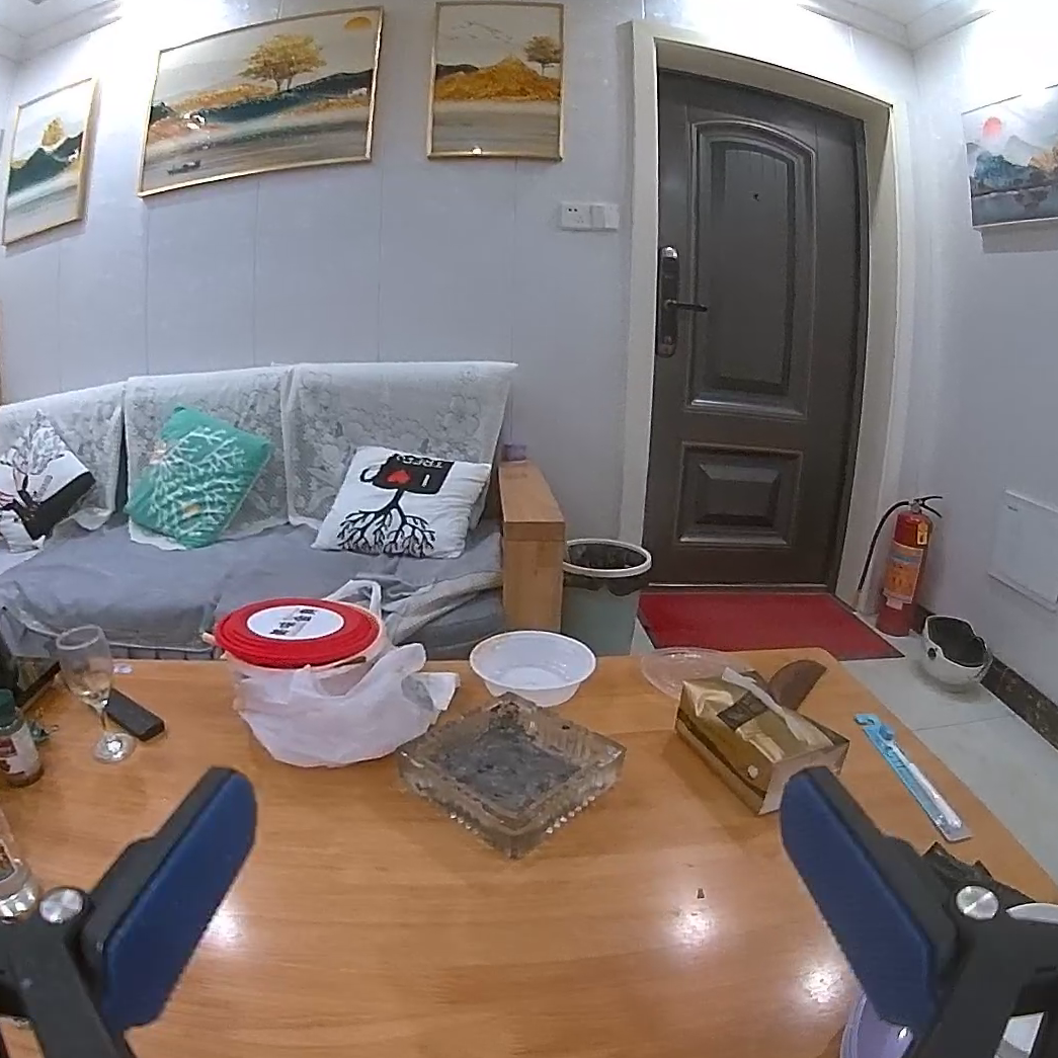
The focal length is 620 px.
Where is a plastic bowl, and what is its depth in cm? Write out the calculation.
Location: (536, 665)
Endpoints: (472, 652), (586, 678)
Span in the image = sqrt((586 - 472)^2 + (678 - 652)^2) = 117 px
Physical span: about 13.8 cm
Depth = focal length * physical span / span in the image = 620 * 13.8 / 117 = 73.1 cm
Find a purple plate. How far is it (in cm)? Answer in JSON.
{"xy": [874, 1045], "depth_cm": 24.9}
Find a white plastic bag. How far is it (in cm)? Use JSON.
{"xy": [311, 716], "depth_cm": 52.2}
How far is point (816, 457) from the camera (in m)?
2.143
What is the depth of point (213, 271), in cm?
157.1
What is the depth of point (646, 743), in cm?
61.8
